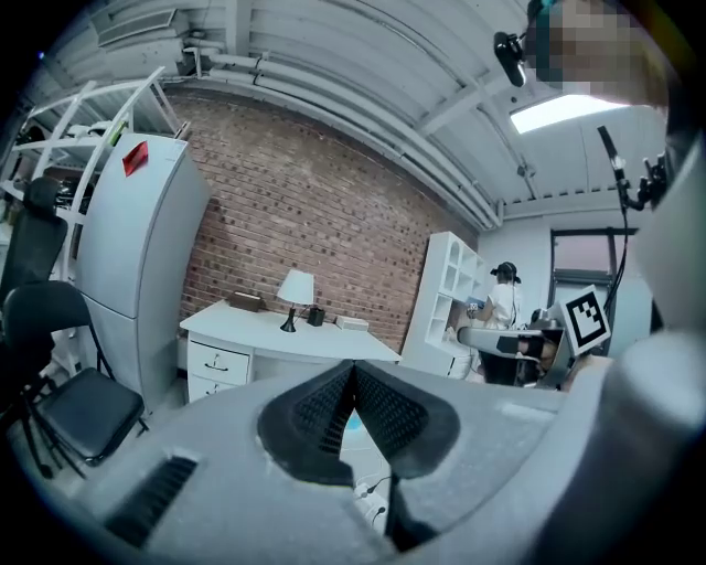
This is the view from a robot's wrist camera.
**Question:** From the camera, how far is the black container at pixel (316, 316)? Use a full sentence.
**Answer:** The camera is separated from the black container at pixel (316, 316) by 119 centimeters.

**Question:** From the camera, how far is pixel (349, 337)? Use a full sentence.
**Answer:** The camera is separated from pixel (349, 337) by 118 centimeters.

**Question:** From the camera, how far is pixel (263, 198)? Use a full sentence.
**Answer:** The camera is separated from pixel (263, 198) by 113 centimeters.

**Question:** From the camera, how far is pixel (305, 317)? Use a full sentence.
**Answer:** The camera is separated from pixel (305, 317) by 133 centimeters.

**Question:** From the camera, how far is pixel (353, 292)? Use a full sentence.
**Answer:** The camera is separated from pixel (353, 292) by 151 centimeters.

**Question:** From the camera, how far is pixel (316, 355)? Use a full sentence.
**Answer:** The camera is separated from pixel (316, 355) by 76 centimeters.

